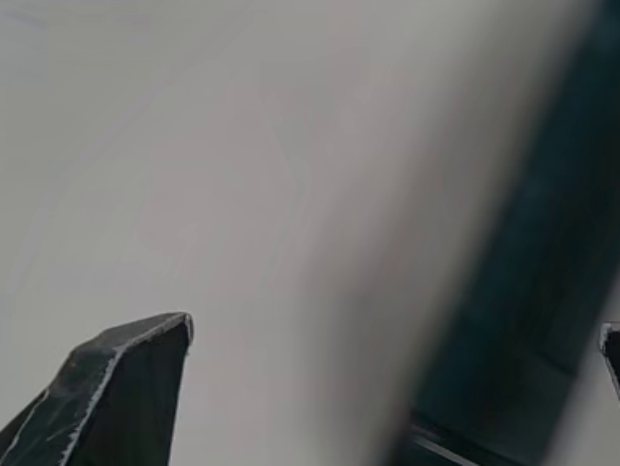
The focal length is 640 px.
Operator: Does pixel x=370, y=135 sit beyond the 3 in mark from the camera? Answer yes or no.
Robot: Yes.
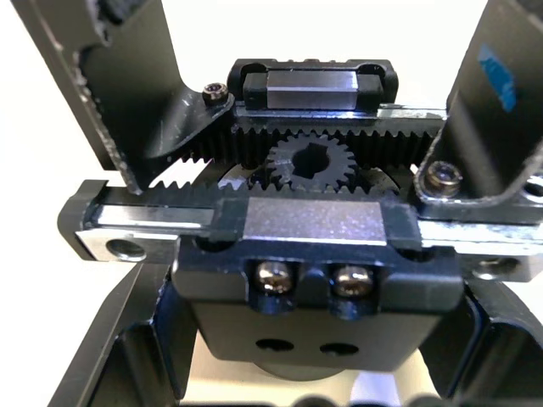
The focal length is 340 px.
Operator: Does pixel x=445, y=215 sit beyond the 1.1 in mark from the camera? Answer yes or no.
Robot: Yes.
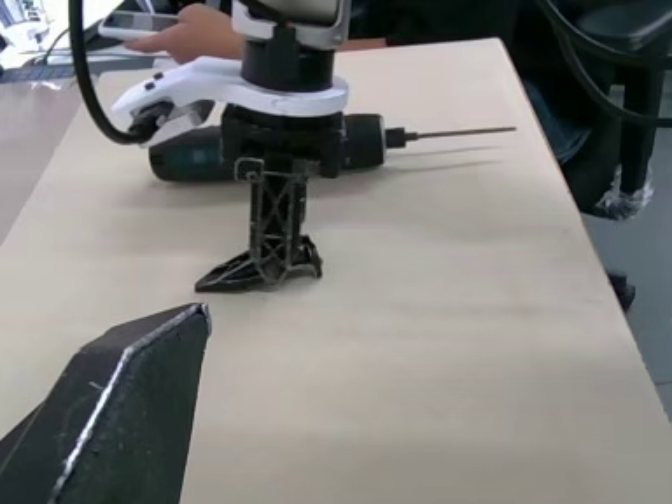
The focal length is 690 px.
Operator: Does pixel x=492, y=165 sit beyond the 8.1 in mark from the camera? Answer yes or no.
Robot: Yes.
